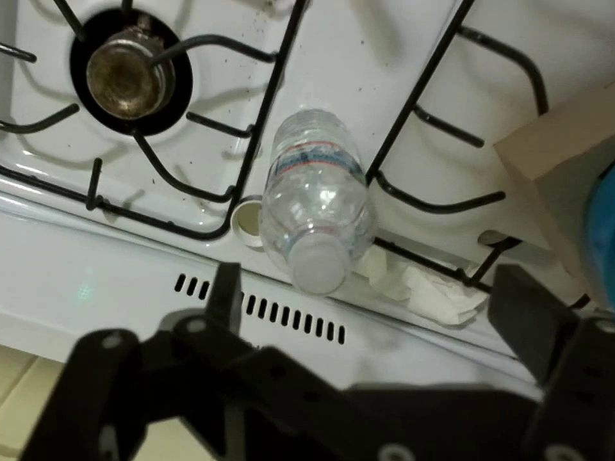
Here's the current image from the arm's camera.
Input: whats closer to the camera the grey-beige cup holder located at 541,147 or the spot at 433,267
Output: the grey-beige cup holder located at 541,147
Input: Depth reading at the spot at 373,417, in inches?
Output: 3.0in
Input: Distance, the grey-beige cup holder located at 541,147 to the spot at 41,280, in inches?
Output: 14.7in
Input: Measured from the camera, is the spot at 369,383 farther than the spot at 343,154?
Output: yes
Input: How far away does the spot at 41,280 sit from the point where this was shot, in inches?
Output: 14.3in
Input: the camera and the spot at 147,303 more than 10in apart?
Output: yes
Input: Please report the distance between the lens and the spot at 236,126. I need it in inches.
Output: 15.5in
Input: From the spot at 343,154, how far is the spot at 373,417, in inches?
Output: 8.6in
